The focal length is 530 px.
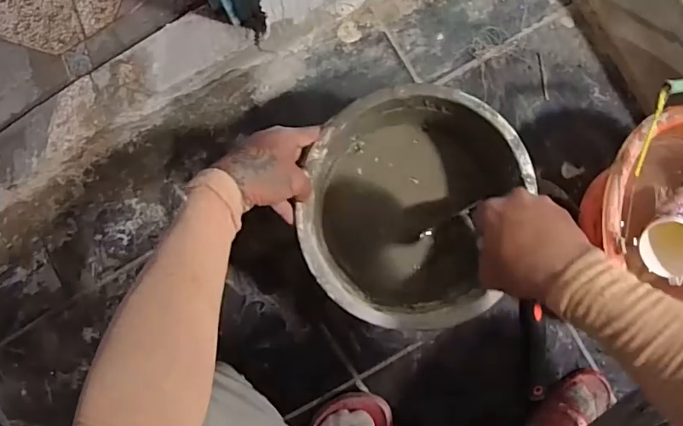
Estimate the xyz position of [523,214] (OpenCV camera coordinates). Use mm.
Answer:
(147, 4, 410)

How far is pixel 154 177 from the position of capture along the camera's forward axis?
73.5 centimetres

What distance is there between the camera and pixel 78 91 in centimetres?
67.2

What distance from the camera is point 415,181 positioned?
0.64 meters

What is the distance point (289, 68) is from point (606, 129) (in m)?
0.50

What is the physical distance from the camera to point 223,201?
428 mm

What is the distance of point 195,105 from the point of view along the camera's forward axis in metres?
0.74

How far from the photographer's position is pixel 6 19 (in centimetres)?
70.0

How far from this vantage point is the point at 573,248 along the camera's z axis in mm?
378

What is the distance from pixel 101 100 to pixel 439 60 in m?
0.50

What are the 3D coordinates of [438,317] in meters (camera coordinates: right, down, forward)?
(0.100, 0.114, 0.549)

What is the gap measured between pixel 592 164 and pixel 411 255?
336 mm

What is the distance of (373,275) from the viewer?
0.66 metres

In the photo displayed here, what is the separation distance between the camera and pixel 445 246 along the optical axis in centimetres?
64.5

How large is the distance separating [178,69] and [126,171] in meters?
0.18

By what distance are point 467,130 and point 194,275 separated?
343 mm

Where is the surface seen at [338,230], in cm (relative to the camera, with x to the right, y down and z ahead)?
(-0.4, 2.2, 66.5)
